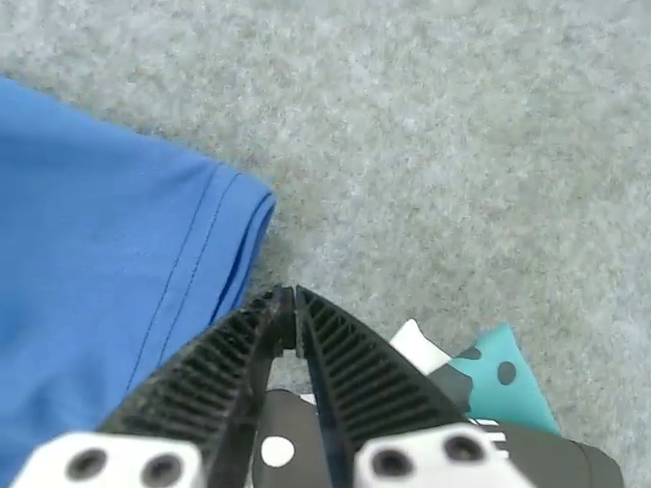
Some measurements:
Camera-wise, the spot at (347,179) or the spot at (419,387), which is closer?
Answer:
It's the spot at (419,387).
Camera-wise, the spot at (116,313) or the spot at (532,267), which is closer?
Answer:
It's the spot at (116,313).
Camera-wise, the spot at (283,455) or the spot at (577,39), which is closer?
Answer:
It's the spot at (283,455).
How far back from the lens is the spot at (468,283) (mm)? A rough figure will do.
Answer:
Maybe 228 mm.
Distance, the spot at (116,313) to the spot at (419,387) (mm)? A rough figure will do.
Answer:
Looks like 131 mm.
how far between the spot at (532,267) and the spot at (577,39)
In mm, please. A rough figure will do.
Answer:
120 mm
